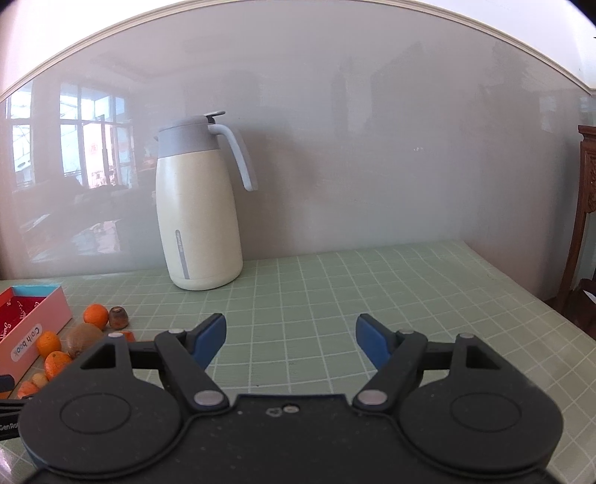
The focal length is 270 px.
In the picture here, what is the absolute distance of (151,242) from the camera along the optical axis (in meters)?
0.51

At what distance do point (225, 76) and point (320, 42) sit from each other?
18.8 cm

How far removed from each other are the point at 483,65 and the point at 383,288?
0.58 metres

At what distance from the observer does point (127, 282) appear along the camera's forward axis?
1.473ft

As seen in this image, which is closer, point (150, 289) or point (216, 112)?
point (216, 112)

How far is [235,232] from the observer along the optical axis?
1.404ft

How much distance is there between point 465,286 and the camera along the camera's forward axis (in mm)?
358

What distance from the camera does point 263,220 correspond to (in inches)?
20.18

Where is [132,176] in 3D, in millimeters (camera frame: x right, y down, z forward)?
(-315, -151, 468)

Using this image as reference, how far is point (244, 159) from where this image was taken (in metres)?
0.37

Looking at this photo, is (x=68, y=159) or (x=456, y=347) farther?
(x=68, y=159)

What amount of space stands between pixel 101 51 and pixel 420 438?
710mm

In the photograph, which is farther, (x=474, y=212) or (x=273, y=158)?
(x=474, y=212)

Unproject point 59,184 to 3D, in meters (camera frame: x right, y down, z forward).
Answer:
(-0.532, -0.156, 0.454)

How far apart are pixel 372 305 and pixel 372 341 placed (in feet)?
0.82

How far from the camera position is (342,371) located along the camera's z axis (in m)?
0.24

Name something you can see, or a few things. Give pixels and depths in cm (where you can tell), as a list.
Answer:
- green gridded mat (372, 298): 36.0 cm
- wooden chair (585, 180)

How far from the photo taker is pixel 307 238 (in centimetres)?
52.9
